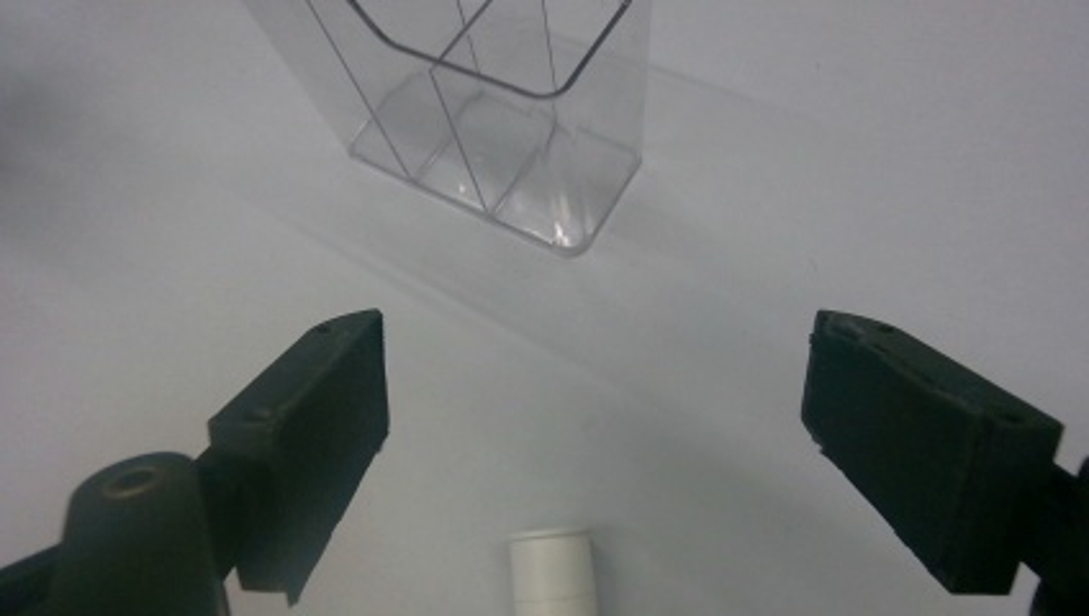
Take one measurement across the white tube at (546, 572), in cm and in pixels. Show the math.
Actual span: about 2.3 cm
Endpoints: (512, 572), (592, 572)
Span in pixels = 592 - 512 = 80 px
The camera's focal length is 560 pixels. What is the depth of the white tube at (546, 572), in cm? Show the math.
Distance = focal length * actual span / span in pixels = 560 * 2.3 / 80 = 16.1 cm
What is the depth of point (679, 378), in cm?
19.6
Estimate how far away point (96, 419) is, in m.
0.217
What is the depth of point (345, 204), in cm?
24.6
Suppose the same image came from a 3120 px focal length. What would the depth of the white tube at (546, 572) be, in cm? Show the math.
Distance = focal length * actual span / span in pixels = 3120 * 2.3 / 80 = 89.7 cm
